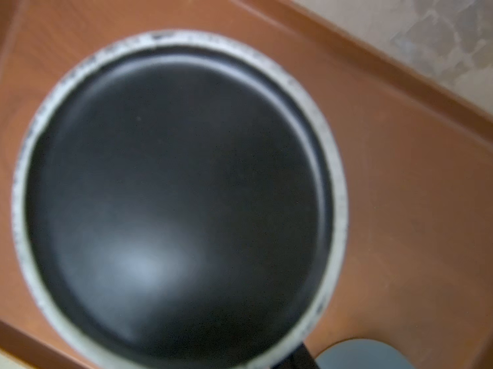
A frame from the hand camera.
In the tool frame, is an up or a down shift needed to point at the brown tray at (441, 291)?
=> It's down.
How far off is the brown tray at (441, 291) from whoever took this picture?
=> Depth: 15 centimeters.
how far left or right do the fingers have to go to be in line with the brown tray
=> Should be 14 centimeters right.
